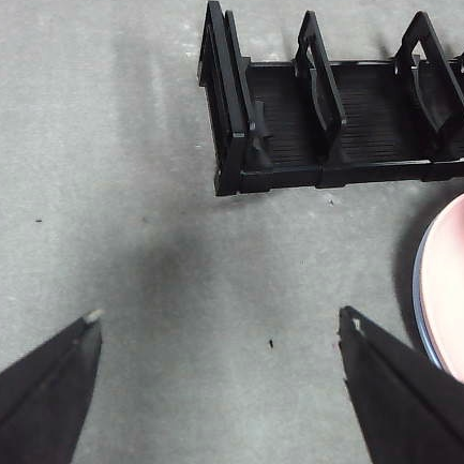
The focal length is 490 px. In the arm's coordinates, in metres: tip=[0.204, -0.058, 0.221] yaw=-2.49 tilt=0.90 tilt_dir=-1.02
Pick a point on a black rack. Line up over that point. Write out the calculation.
Black rack: at (310, 120)
Spot straight below the gripper: (182, 426)
Gap right in the picture ≈ 0.096 m
Gap up in the picture ≈ 0.230 m
Picture right, in the arm's axes = (cos(yaw), sin(yaw)) = (cos(-2.49), sin(-2.49)) = (-0.795, -0.606)
Picture up, in the arm's axes = (-sin(yaw), cos(yaw)) = (0.606, -0.795)
Move = gap right × picture right + gap up × picture up = 0.096 × (-0.795, -0.606) + 0.230 × (0.606, -0.795) = (0.063, -0.241) m
Goal = tip + move = (0.204, -0.058) + (0.063, -0.241) = (0.267, -0.299) m
Length of the move = √(0.063² + (-0.241)²) = 0.249 m
Lined up before moving (within 0.02 m)? 0.249 ≥ 0.02, so no
